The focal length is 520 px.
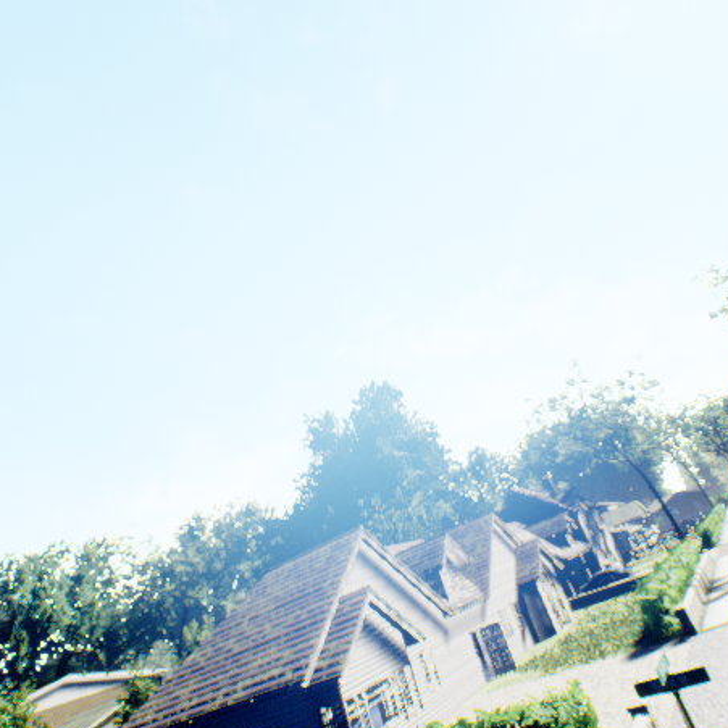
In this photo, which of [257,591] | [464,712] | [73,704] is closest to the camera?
[464,712]

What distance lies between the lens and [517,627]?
3040 cm

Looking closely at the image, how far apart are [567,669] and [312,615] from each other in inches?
440

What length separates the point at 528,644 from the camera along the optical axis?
30.4 meters

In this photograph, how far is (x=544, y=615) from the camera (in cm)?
3208

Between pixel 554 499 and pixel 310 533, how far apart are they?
40260 millimetres

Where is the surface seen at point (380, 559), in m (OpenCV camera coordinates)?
(0.80, 8.77, 23.48)

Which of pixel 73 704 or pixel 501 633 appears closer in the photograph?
pixel 501 633

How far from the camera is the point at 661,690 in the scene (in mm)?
7159

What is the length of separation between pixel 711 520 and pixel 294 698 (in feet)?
166

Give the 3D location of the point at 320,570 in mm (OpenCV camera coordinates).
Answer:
(-1715, 8564, 21833)

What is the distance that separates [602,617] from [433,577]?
11.8 meters

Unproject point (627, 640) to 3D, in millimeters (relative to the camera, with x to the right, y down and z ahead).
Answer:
(11326, 11878, 22242)

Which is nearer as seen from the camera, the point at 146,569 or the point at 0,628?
the point at 146,569

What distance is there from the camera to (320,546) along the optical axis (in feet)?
77.9

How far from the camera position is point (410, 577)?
23.9 metres

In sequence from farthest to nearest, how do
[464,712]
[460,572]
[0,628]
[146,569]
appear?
[0,628]
[146,569]
[460,572]
[464,712]

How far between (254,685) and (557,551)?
3293 centimetres

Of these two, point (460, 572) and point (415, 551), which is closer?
point (415, 551)

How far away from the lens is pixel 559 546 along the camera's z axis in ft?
150

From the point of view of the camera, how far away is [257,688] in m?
17.9

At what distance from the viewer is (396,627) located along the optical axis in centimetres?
2018

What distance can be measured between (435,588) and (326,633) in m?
10.3
